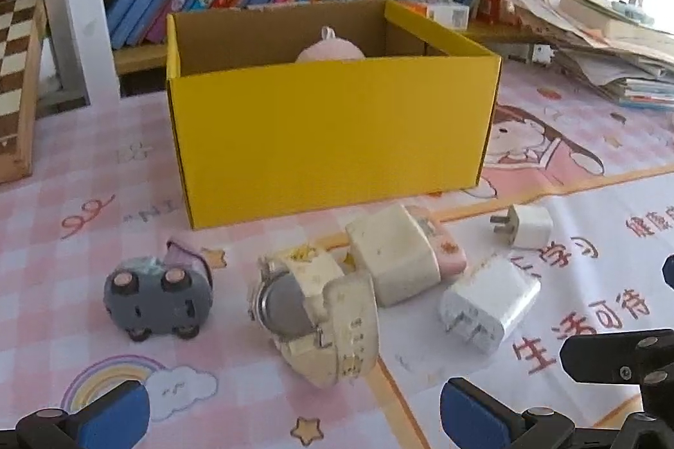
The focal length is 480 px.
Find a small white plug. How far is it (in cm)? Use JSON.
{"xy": [527, 225], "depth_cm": 31.5}
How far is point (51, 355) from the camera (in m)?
0.263
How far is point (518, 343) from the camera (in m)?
0.267
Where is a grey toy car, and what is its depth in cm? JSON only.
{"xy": [157, 299], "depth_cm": 25.6}
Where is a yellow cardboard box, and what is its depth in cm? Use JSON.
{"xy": [328, 140], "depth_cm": 32.3}
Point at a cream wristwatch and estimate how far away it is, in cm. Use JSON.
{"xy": [315, 314], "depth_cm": 20.2}
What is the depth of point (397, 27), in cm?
45.2
